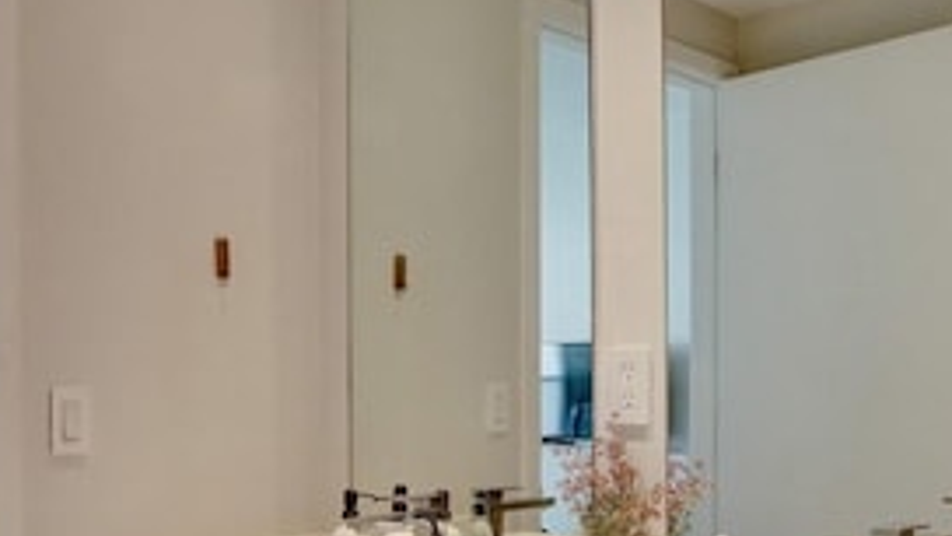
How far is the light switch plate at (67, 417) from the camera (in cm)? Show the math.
Endpoints: (69, 385), (69, 458)
True size ≈ 12.9 cm
Size in pixels = 458 - 385 = 73 px
Focal length ≈ 1090 px
Distance from the camera = focal length × true size / size in pixels = 1090 × 12.9 / 73 = 192.6 cm
